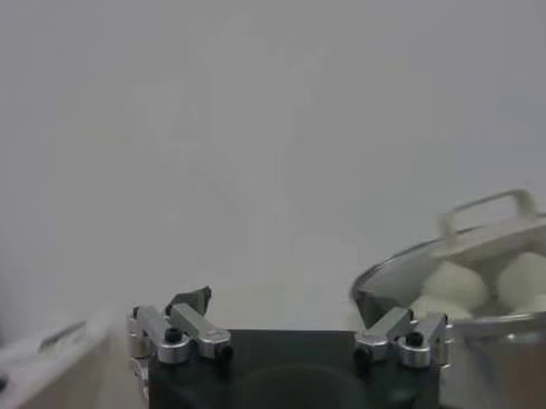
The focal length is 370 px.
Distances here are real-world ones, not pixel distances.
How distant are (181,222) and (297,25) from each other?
34.0cm

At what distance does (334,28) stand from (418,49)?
0.12 meters

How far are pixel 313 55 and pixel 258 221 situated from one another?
0.842 ft

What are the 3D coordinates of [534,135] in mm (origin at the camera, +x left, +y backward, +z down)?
(-366, -511, -97)

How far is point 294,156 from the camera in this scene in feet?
1.79

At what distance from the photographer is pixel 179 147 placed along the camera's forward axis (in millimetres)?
558

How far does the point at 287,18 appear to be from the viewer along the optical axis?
527 mm

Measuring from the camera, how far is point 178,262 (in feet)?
1.88

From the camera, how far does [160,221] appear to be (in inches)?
22.43

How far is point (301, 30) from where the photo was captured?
527 millimetres

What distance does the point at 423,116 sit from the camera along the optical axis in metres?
0.52

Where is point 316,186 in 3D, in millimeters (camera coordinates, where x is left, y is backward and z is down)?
(-64, -547, -27)

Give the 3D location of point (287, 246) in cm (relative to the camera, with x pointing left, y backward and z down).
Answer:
(-2.2, -55.8, 6.3)

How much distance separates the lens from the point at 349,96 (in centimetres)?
53.0

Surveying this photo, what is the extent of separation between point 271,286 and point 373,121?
28.8cm

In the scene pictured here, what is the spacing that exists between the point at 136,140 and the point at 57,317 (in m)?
0.32

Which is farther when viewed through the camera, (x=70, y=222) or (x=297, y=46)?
(x=70, y=222)

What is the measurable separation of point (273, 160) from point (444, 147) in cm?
24.7

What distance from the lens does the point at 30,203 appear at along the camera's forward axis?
58.0cm
